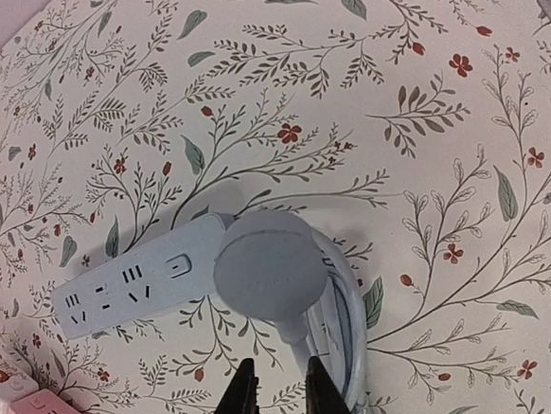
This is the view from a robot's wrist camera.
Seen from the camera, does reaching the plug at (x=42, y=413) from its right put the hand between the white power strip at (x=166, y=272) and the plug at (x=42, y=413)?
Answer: Yes.
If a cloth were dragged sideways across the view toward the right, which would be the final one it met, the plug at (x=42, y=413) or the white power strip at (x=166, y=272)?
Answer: The white power strip.
